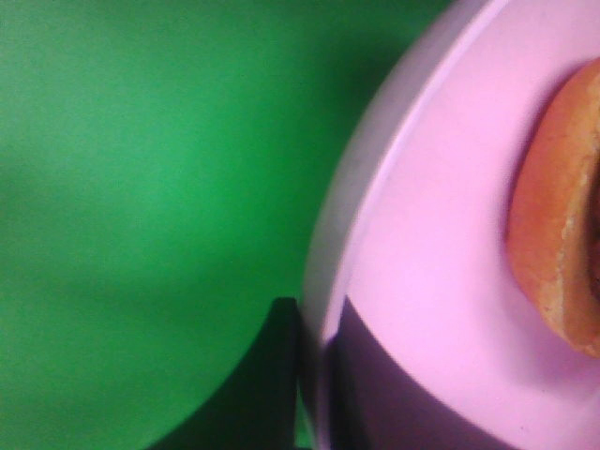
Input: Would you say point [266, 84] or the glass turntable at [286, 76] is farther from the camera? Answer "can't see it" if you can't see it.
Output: can't see it
Input: Which is at less depth: point [533, 263] or point [213, 47]?
Output: point [533, 263]
Input: camera to point [592, 194] distance pls
Use cm. A rough figure will do.
Output: 14 centimetres
Input: is there a plate here
Yes or no?
Output: yes
